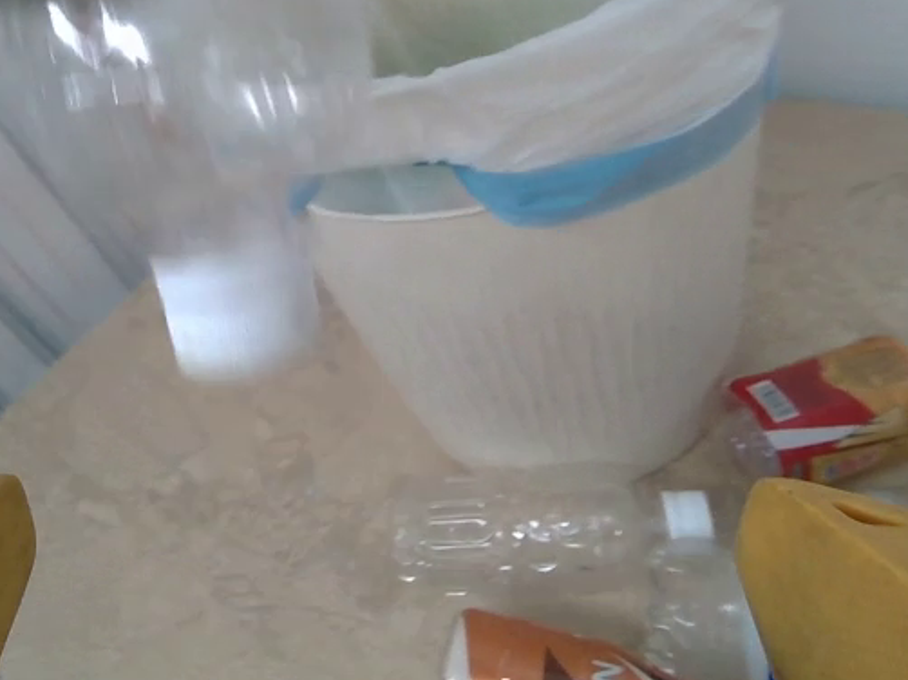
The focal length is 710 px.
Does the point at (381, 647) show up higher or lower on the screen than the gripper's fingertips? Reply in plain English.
The point at (381, 647) is lower in the photo.
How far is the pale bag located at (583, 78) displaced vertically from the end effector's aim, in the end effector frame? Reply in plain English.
The up/down move of the end effector in its own frame that lines it up with the pale bag located at (583, 78) is 2.3 centimeters up.
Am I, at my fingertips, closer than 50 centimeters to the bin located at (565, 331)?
Yes.
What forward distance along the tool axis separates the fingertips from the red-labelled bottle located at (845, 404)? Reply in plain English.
In the gripper's forward direction, the gap from the tips to the red-labelled bottle located at (845, 404) measures 21.2 centimeters.
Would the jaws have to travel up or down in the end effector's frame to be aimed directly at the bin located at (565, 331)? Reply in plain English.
To aim directly at the bin located at (565, 331), the end effector must shift, in its own frame, down.
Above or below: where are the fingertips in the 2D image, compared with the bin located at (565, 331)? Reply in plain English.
The fingertips appear below the bin located at (565, 331) in the 2D image.
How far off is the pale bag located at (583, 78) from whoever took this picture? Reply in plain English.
The pale bag located at (583, 78) appears at a camera distance of 21.3 centimeters.
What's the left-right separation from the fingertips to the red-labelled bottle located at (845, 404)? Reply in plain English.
To line the gripper up with the red-labelled bottle located at (845, 404), it needs to move 22.7 centimeters to the right.
